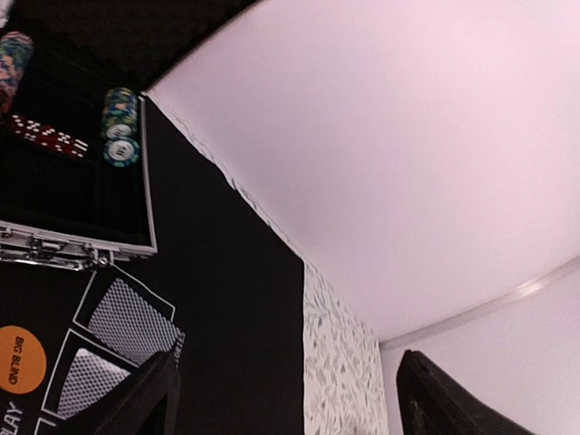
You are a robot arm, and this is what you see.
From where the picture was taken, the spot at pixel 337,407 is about four hundred eighty-eight millimetres away.
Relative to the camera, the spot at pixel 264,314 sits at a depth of four hundred thirty millimetres.
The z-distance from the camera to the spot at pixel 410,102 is four hundred thirty millimetres.
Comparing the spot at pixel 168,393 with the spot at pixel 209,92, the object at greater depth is the spot at pixel 209,92.
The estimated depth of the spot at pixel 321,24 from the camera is three hundred sixty-three millimetres.
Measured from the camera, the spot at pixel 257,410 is three hundred twenty-four millimetres away.
